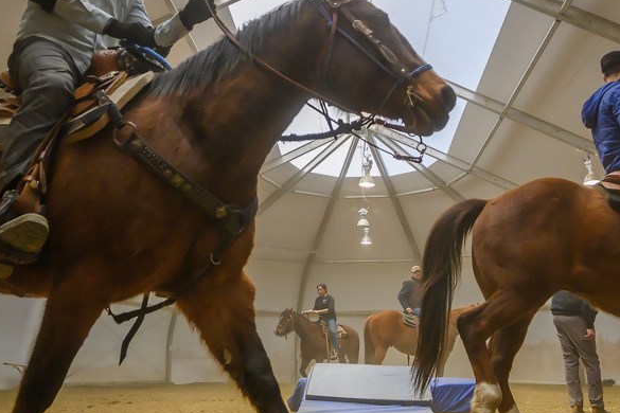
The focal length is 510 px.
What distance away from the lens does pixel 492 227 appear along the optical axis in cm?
353

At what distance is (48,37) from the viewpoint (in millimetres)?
2149

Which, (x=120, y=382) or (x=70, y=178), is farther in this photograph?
(x=120, y=382)

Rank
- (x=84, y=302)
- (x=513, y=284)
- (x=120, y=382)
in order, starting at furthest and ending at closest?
(x=120, y=382)
(x=513, y=284)
(x=84, y=302)

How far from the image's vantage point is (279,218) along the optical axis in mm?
16185

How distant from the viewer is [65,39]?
86.8 inches

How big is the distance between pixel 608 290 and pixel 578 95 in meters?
6.39

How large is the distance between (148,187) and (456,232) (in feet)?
8.88

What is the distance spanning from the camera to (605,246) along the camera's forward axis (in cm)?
315

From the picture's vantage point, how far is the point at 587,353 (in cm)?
654

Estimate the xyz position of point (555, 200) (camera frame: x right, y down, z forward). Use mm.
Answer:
(1658, -39, 3375)

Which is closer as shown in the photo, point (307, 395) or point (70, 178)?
point (70, 178)

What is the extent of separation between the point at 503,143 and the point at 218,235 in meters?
10.7

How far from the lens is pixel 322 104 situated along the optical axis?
204 cm

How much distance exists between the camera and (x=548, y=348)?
45.8ft

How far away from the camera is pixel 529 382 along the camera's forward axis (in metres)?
14.2

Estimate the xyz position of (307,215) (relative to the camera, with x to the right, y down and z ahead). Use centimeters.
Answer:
(-5, 29, 1641)

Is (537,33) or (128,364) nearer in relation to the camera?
(537,33)

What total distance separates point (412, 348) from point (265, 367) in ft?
34.7

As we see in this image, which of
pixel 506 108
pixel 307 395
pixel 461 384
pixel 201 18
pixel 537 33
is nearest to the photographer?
pixel 201 18

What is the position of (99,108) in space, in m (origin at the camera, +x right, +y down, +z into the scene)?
(-0.74, -0.35, 1.84)

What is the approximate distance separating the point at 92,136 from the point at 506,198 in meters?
2.82

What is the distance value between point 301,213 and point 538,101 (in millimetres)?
8630
